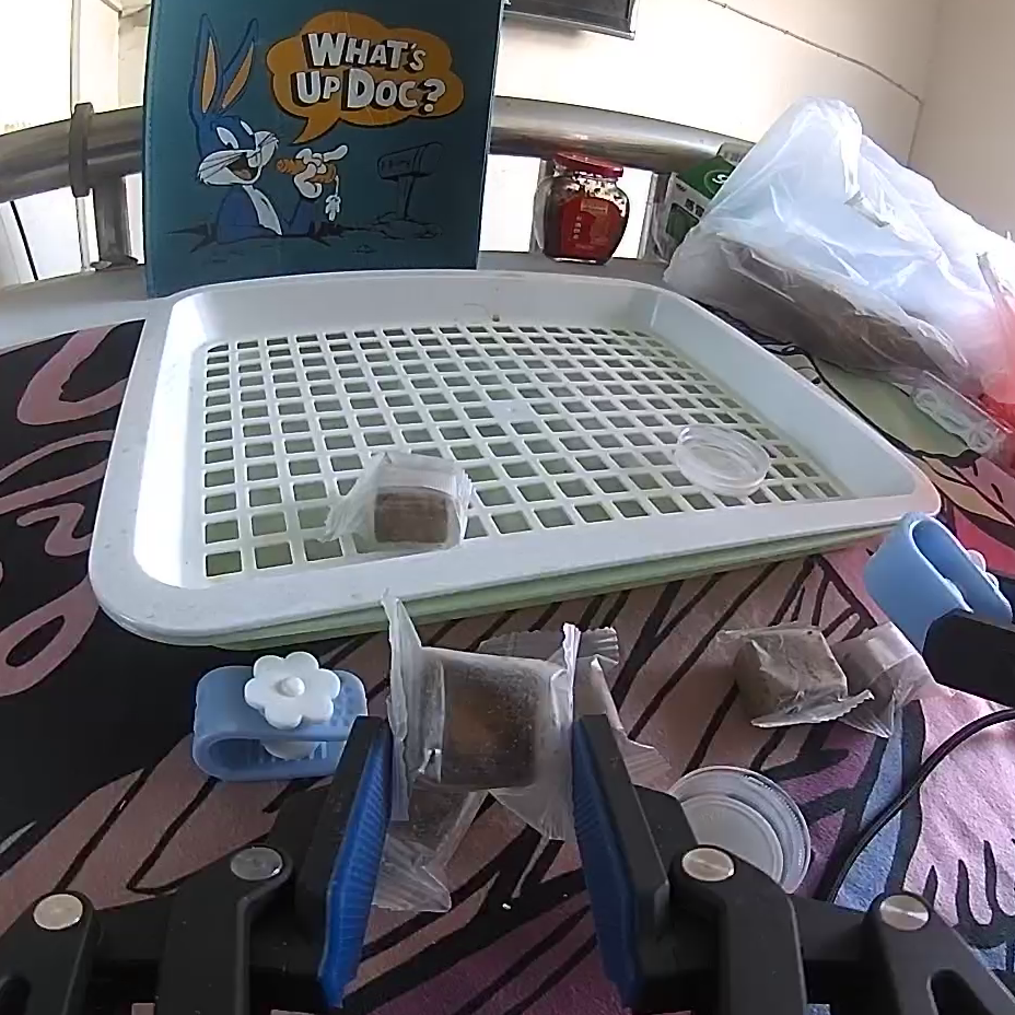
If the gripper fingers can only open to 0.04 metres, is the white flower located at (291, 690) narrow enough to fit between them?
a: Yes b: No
a

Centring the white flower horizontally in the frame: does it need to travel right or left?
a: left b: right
b

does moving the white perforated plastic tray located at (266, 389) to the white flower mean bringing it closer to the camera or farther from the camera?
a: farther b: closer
b

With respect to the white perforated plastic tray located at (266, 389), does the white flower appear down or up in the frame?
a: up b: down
b

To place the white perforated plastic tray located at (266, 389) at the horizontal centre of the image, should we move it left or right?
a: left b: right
b

